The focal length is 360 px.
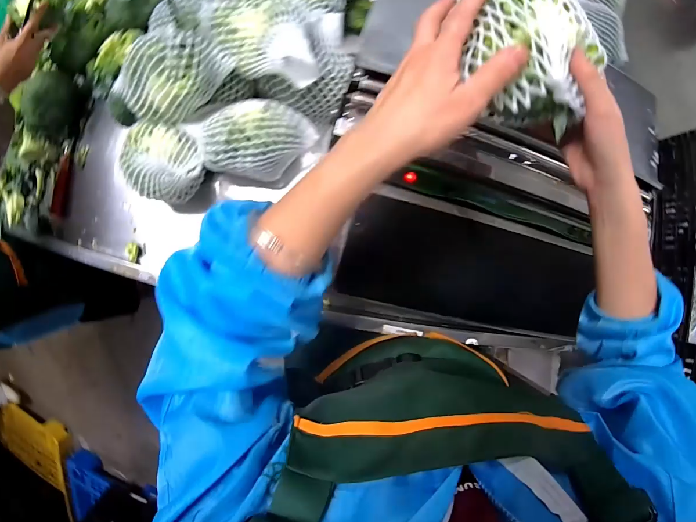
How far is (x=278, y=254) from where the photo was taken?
0.758ft

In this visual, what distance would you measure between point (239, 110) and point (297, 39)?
0.411 ft

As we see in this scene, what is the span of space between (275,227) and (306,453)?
15.1 centimetres

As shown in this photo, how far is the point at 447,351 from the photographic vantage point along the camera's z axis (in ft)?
1.443

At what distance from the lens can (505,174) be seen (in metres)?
0.499

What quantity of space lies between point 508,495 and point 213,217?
265 mm

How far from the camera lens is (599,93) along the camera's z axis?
0.624ft

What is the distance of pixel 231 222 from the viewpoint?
0.820 ft

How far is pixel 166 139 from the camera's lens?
43.0cm

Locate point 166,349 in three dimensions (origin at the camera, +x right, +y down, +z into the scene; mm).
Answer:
(-124, 62, 216)

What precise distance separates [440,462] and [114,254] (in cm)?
57.9

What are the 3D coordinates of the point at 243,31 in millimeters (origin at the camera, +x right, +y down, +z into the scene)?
(-138, -282, 366)

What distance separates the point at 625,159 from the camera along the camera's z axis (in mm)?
203

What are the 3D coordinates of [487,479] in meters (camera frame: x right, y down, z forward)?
(0.081, 0.137, 0.178)

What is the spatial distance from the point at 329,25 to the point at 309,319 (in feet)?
1.353

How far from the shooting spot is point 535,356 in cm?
115.8

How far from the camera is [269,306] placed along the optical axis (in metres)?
0.212
